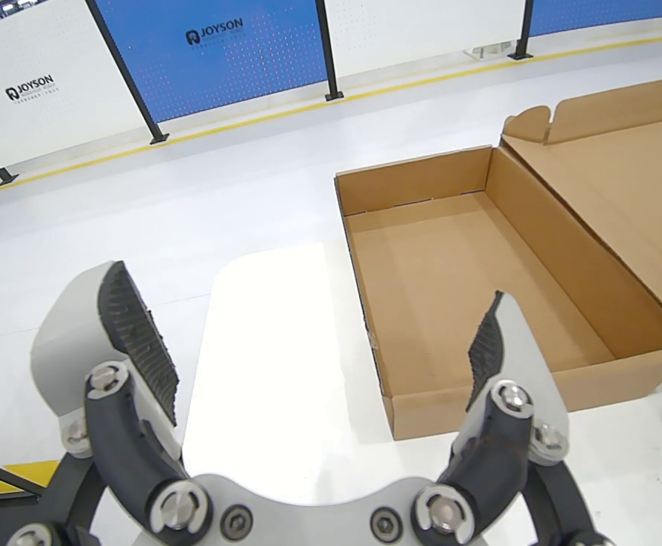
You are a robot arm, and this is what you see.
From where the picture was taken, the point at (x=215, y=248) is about 63.6 inches away.
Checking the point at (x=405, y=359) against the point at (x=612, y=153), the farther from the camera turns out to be the point at (x=612, y=153).
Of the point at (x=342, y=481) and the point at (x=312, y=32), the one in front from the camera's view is the point at (x=342, y=481).
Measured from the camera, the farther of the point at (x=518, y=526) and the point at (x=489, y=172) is the point at (x=489, y=172).
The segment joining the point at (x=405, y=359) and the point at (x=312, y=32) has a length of 106.4 inches.
